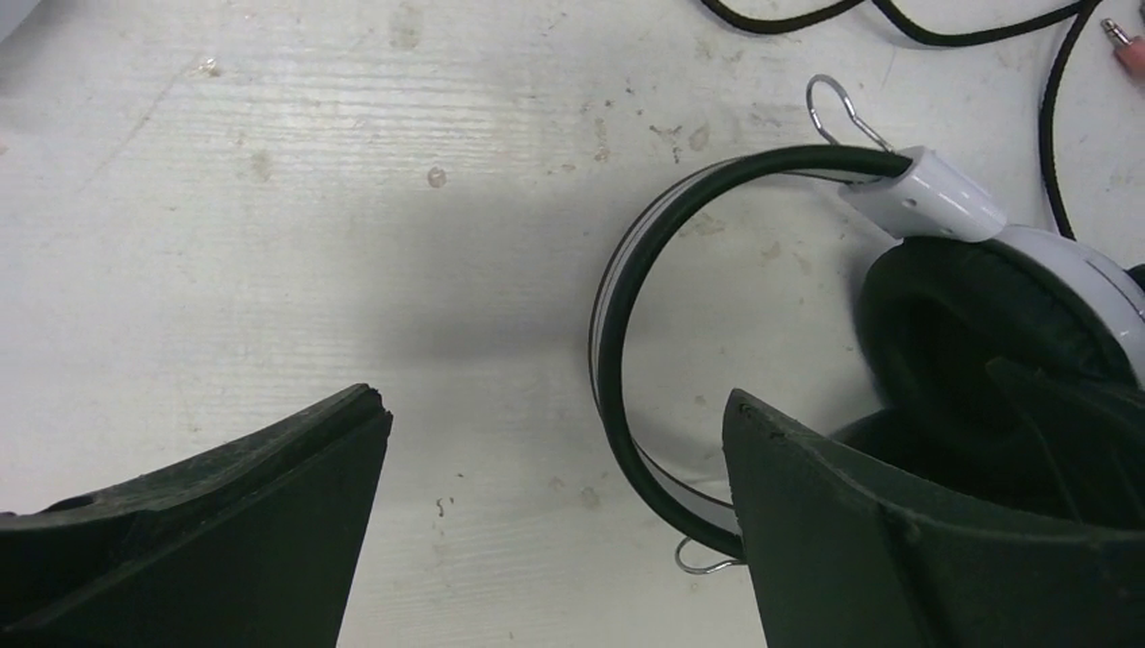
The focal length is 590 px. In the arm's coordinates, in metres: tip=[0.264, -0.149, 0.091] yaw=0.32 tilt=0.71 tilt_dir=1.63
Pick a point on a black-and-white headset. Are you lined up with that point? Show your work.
Black-and-white headset: at (983, 290)
Spot straight below the gripper: (514, 332)
Gap right in the image ~ 0.133 m
Gap up in the image ~ 0.024 m
Image right, in the arm's axes = (cos(yaw), sin(yaw)) = (cos(0.32), sin(0.32)) = (0.949, 0.315)
Image up, in the arm's axes = (-sin(yaw), cos(yaw)) = (-0.315, 0.949)
Move = gap right * image right + gap up * image up = 0.133 * (0.949, 0.315) + 0.024 * (-0.315, 0.949) = (0.119, 0.065) m
New position = tip + move = (0.264, -0.149) + (0.119, 0.065) = (0.383, -0.084) m
Distance to move = sqrt(0.119**2 + 0.065**2) = 0.136 m
Lined up (within 0.02 m)? 0.136 >= 0.02, so no
